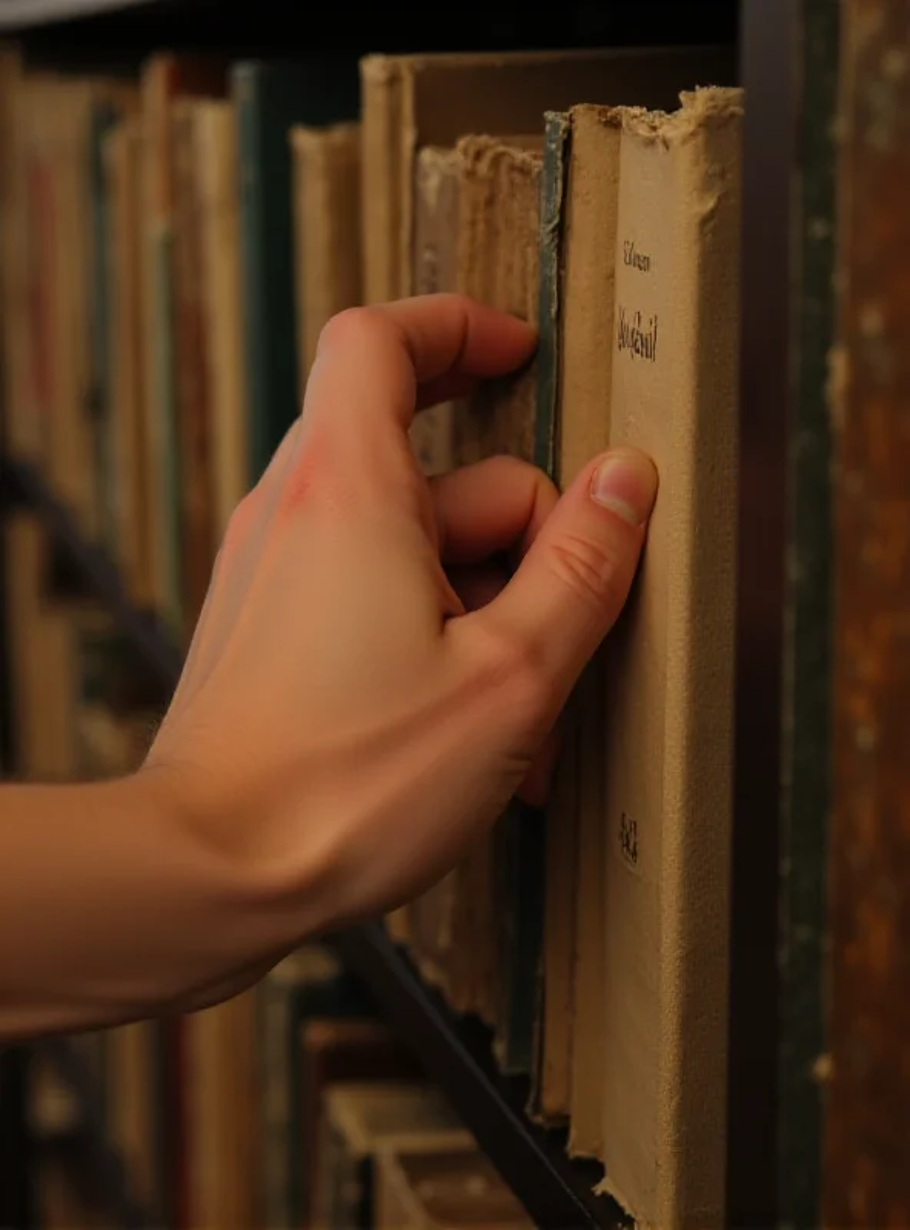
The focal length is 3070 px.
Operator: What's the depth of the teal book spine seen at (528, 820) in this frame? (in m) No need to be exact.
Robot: 0.62 metres
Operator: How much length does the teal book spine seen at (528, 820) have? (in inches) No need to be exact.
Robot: 8 inches
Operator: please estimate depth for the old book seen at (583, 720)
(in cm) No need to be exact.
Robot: 59 centimetres
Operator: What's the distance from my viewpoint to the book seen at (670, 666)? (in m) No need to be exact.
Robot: 0.53 metres
